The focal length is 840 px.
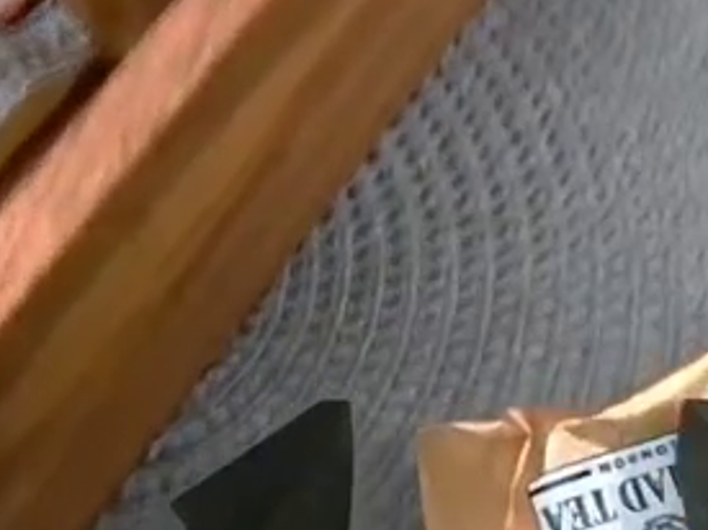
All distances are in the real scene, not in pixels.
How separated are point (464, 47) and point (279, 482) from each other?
8.9 cm

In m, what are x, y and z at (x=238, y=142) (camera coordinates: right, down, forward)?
(-0.014, -0.015, 0.106)

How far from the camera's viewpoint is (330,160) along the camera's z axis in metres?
0.130

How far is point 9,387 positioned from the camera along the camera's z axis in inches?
3.69

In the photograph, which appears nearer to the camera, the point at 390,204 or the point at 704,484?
the point at 704,484

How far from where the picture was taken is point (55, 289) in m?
0.092

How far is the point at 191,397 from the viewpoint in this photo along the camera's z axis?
0.430 feet

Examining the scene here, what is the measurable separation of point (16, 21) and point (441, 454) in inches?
3.31

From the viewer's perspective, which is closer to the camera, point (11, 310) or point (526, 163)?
point (11, 310)

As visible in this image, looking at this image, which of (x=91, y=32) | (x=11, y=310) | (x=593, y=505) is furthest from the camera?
(x=91, y=32)

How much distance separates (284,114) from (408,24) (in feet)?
0.093

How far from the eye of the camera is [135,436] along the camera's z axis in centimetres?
12.4

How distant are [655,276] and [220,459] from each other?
72mm

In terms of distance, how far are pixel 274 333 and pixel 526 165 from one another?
4.8 centimetres

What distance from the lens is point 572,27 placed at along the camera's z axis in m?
0.141

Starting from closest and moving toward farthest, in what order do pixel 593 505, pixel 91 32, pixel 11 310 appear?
pixel 11 310, pixel 593 505, pixel 91 32

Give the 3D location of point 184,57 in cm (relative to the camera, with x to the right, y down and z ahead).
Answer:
(-1.8, -2.2, 9.4)

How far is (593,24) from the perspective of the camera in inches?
5.52

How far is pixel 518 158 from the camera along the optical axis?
0.135 metres

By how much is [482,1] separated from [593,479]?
0.271 ft

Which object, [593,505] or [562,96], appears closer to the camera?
[593,505]

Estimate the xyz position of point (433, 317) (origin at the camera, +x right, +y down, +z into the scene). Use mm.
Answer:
(13, 8, 128)

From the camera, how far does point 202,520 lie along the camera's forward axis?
0.240ft
